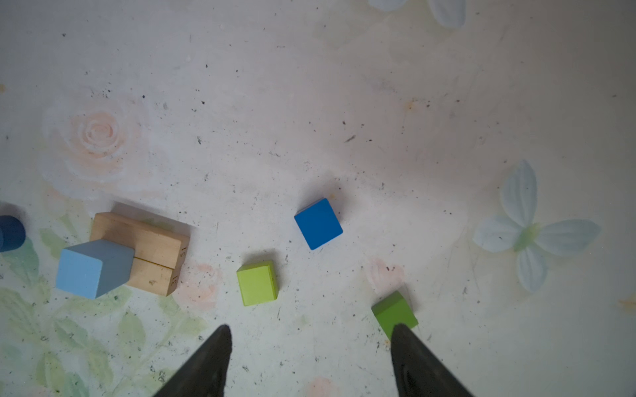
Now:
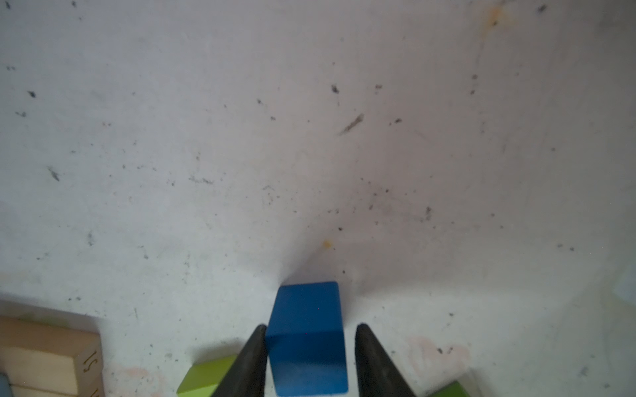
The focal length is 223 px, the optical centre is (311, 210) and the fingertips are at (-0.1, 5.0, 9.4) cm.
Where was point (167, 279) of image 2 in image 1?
[242, 206]
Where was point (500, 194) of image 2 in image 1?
[416, 180]
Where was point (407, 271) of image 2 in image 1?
[371, 216]
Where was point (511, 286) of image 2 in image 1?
[424, 231]
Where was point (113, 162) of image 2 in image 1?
[232, 139]
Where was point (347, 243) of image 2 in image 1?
[342, 196]
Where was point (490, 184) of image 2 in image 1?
[411, 175]
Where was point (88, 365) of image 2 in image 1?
[182, 253]
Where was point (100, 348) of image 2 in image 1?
[187, 247]
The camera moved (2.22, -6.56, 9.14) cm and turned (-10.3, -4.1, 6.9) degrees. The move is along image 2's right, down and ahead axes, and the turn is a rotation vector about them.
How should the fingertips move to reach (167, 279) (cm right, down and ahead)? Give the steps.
In image 1: (242, 206)
Lens distortion: small
Corrected for the turn = (242, 206) rotated by (10.3, 4.1, -6.9) degrees = (256, 173)
Shift in y = 173 - 279 = -106 px
Pixels from centre = 173 - 210 = -37 px
Depth = (focal length * move down - pixels from centre * move ahead) / shift = (223 * (-6.56) - (-37) * 9.14) / (-106) = (-1462.88 - (-338.18)) / (-106) = -1124.7 / (-106) = 10.6 cm
Right of the camera: about -6.9 cm
Down from the camera: about 3.1 cm
From the fingertips = (right, down, depth) - fingertips = (-6.9, 3.1, 10.6) - (-0.1, 5.0, 9.4) = (-6.8, -1.9, 1.2) cm
Between the fingers? no
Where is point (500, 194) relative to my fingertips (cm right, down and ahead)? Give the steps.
In image 1: (416, 180)
Lens distortion: small
Corrected for the turn = (416, 180) rotated by (10.3, 4.1, -6.9) degrees = (435, 121)
Shift in y = 121 - 194 = -73 px
Pixels from centre = 121 - 210 = -89 px
Depth = (focal length * move down - pixels from centre * move ahead) / shift = (223 * (-6.56) - (-89) * 9.14) / (-73) = (-1462.88 - (-813.46)) / (-73) = -649.42 / (-73) = 8.9 cm
Right of the camera = (x - centre x) * depth / focal length = (500 - 311) * 8.9 / 223 = 7.5 cm
Down from the camera = (y - centre y) * depth / focal length = (194 - 210) * 8.9 / 223 = -0.6 cm
From the fingertips = (right, down, depth) - fingertips = (7.5, -0.6, 8.9) - (-0.1, 5.0, 9.4) = (7.6, -5.6, -0.5) cm
Between the fingers? no
